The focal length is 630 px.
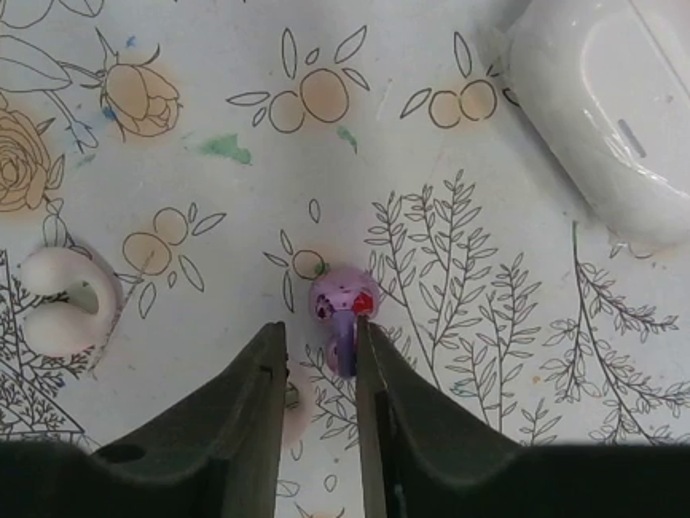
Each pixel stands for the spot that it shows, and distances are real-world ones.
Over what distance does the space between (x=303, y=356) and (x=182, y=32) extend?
88mm

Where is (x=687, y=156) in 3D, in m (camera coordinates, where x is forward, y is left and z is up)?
(0.132, -0.071, 0.021)

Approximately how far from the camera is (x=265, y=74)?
0.15 meters

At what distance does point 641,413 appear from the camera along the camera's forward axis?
0.594 feet

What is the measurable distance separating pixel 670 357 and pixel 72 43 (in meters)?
0.17

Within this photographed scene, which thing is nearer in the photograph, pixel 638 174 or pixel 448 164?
pixel 638 174

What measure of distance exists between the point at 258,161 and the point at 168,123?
0.02m

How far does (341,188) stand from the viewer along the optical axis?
157 mm

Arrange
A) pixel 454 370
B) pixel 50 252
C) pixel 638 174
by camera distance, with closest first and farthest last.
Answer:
pixel 638 174 < pixel 50 252 < pixel 454 370

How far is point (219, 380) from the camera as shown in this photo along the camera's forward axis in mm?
104

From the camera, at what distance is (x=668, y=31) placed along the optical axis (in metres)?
0.12

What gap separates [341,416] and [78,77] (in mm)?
113

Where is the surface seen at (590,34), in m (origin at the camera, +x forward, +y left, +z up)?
(0.124, -0.048, 0.044)

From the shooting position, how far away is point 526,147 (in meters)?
0.15

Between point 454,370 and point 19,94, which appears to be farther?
point 454,370

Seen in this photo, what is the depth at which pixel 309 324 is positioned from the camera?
0.17 m

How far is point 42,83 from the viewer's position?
0.15 m

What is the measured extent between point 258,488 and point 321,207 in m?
0.08

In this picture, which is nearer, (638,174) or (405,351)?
(638,174)

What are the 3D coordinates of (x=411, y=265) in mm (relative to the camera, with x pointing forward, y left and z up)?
(164, -17, -2)

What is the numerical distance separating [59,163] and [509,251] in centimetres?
11.6

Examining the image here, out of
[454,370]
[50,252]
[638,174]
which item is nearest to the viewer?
[638,174]

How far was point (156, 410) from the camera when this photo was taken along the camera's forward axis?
177mm
